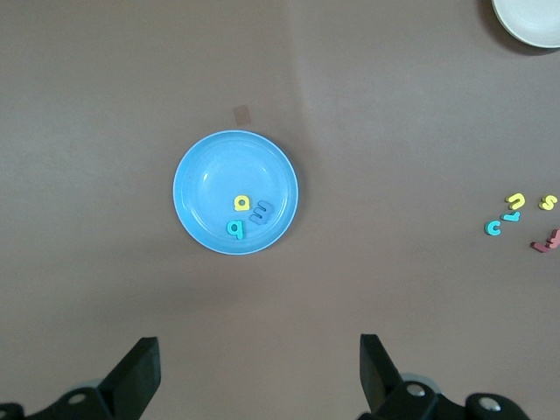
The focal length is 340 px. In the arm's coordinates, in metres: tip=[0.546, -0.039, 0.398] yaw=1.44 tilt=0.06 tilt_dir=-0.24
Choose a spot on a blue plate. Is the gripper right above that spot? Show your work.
Blue plate: at (234, 168)
Going straight down, the gripper lands at: (278, 216)
Error right in the picture ≈ -0.070 m
Error up in the picture ≈ 0.079 m
Picture right, in the arm's axes = (cos(yaw), sin(yaw)) = (cos(1.44), sin(1.44)) = (0.130, 0.991)
Picture up, in the arm's axes = (-sin(yaw), cos(yaw)) = (-0.991, 0.130)
Move = error right × picture right + error up × picture up = -0.070 × (0.130, 0.991) + 0.079 × (-0.991, 0.130) = (-0.087, -0.059) m
Target = tip + move = (0.546, -0.039) + (-0.087, -0.059) = (0.459, -0.098) m
Distance to move = √((-0.087)² + (-0.059)²) = 0.105 m
Lined up (within 0.02 m)? 0.105 ≥ 0.02, so no
